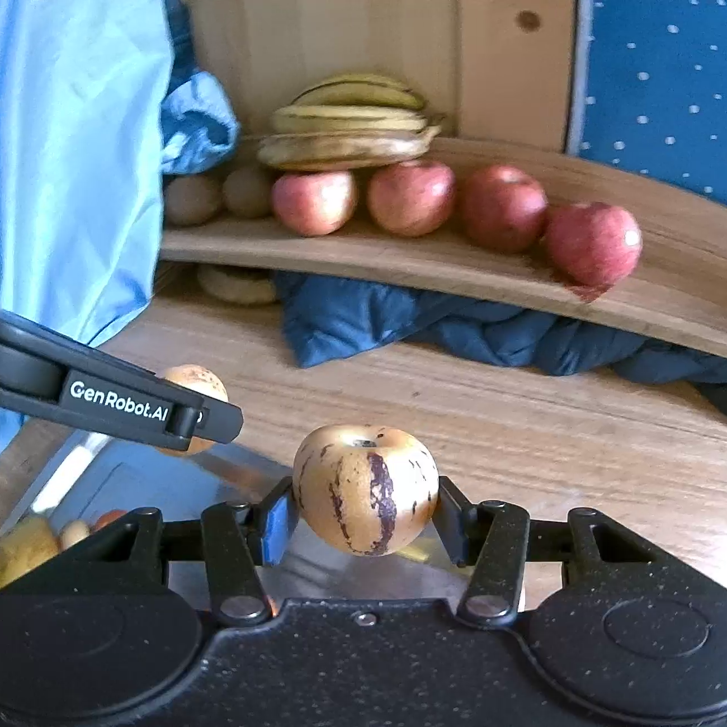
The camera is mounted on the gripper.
How wide must the gripper open to fit around the purple-striped fruit located at (366, 495), in centimeters? Number only.
4.5
What's the camera depth reading for the metal tray located at (137, 476), in centimeters? Number only.
24.4
depth of the purple-striped fruit located at (366, 495)
I need it in centimeters. Number only.
11.3
